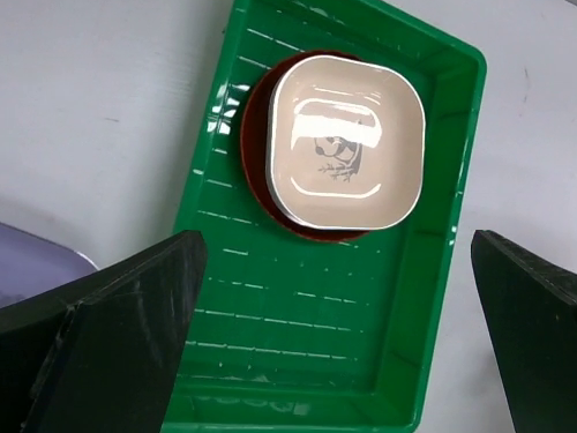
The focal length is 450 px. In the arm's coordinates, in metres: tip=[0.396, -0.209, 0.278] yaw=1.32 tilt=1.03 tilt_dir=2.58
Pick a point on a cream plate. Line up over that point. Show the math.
Cream plate: at (346, 143)
Going straight down, the gripper lands at: (205, 227)
Gap right in the picture ~ 0.117 m
Gap up in the picture ~ 0.074 m
Picture right, in the arm's axes = (cos(yaw), sin(yaw)) = (cos(1.32), sin(1.32)) = (0.248, 0.969)
Picture up, in the arm's axes = (-sin(yaw), cos(yaw)) = (-0.969, 0.248)
Move = gap right * picture right + gap up * picture up = 0.117 * (0.248, 0.969) + 0.074 * (-0.969, 0.248) = (-0.043, 0.132) m
Target = tip + move = (0.396, -0.209) + (-0.043, 0.132) = (0.353, -0.077) m
Distance to move = sqrt((-0.043)**2 + 0.132**2) = 0.139 m
Lined up before moving (within 0.02 m)? 0.139 >= 0.02, so no
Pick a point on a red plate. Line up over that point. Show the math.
Red plate: at (253, 155)
Going straight down, the gripper lands at: (205, 227)
Gap right in the picture ~ 0.035 m
Gap up in the picture ~ 0.061 m
Picture right, in the arm's axes = (cos(yaw), sin(yaw)) = (cos(1.32), sin(1.32)) = (0.248, 0.969)
Picture up, in the arm's axes = (-sin(yaw), cos(yaw)) = (-0.969, 0.248)
Move = gap right * picture right + gap up * picture up = 0.035 * (0.248, 0.969) + 0.061 * (-0.969, 0.248) = (-0.050, 0.049) m
Target = tip + move = (0.396, -0.209) + (-0.050, 0.049) = (0.346, -0.160) m
Distance to move = sqrt((-0.050)**2 + 0.049**2) = 0.070 m
Lined up before moving (within 0.02 m)? 0.070 >= 0.02, so no
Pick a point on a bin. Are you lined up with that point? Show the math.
Bin: at (439, 285)
Going straight down, the gripper lands at: (205, 227)
Gap right in the picture ~ 0.200 m
Gap up in the picture ~ -0.056 m
Picture right, in the arm's axes = (cos(yaw), sin(yaw)) = (cos(1.32), sin(1.32)) = (0.248, 0.969)
Picture up, in the arm's axes = (-sin(yaw), cos(yaw)) = (-0.969, 0.248)
Move = gap right * picture right + gap up * picture up = 0.200 * (0.248, 0.969) + (-0.056) * (-0.969, 0.248) = (0.104, 0.180) m
Target = tip + move = (0.396, -0.209) + (0.104, 0.180) = (0.500, -0.029) m
Distance to move = sqrt(0.104**2 + 0.180**2) = 0.208 m
Lined up (within 0.02 m)? 0.208 >= 0.02, so no
